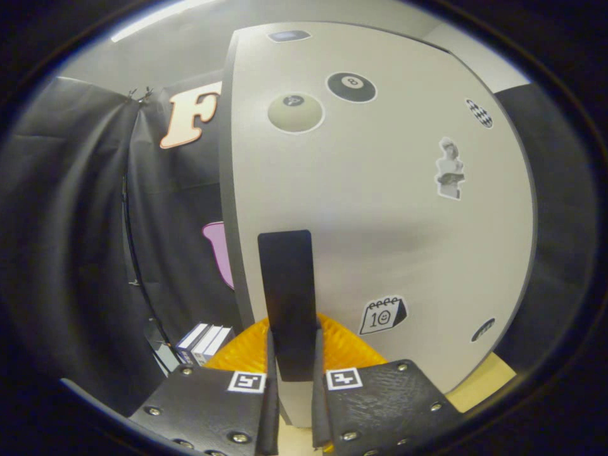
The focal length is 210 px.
What's the spatial distance between the surface at (333,282) and the door located at (379,209)?
A) 6.8 cm B) 3.5 cm C) 1.8 cm
Answer: A
depth of the door located at (379,209)
A) 8.6 cm B) 13.9 cm
Answer: B
What's the camera's distance to the surface at (367,290)?
A) 14.5 cm B) 27.6 cm
Answer: A
Could you check if the surface at (242,87) is closer to the camera than 5.7 cm?
A) No B) Yes
Answer: A
The surface at (192,204) vs the surface at (333,282): is the first one farther from the camera?
A) Yes B) No
Answer: A
